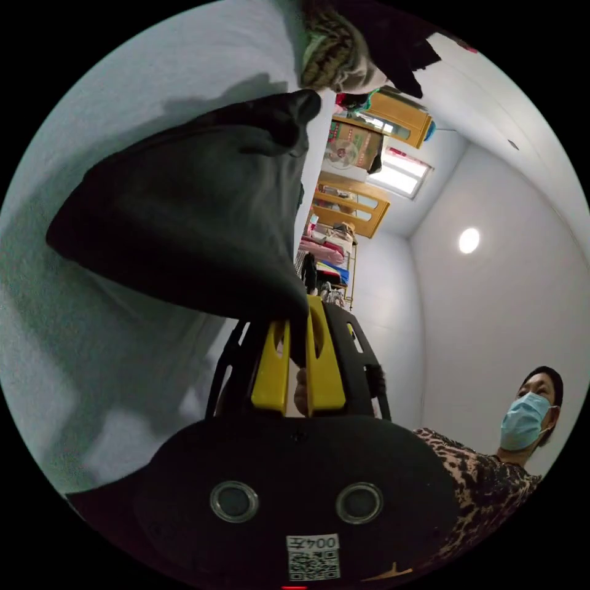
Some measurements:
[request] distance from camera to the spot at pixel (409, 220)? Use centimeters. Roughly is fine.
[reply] 335 cm.
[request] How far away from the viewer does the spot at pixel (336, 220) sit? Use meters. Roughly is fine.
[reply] 3.31 m.
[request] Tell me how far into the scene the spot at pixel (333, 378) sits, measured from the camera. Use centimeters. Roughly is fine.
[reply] 7 cm.
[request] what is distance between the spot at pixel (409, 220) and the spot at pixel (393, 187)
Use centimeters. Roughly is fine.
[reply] 89 cm.
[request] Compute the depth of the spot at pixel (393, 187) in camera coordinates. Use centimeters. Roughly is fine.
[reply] 295 cm.
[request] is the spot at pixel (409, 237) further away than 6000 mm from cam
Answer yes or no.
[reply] No.
